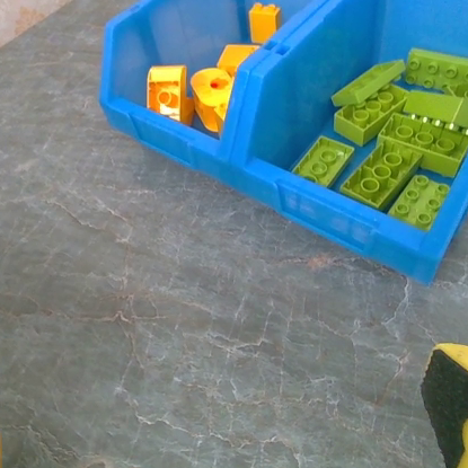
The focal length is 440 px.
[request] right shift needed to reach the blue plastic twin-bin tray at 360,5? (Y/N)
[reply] Y.
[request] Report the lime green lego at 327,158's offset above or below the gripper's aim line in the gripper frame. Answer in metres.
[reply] 0.058 down
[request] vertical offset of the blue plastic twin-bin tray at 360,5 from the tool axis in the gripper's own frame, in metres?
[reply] 0.059 up
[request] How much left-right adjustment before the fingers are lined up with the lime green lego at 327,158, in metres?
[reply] 0.101 to the right
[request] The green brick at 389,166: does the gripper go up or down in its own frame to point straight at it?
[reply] down
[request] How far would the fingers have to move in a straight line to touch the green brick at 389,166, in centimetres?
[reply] 28.6
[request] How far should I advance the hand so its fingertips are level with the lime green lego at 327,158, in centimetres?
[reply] 27.6
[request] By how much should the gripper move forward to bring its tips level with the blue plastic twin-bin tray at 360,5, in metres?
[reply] 0.322
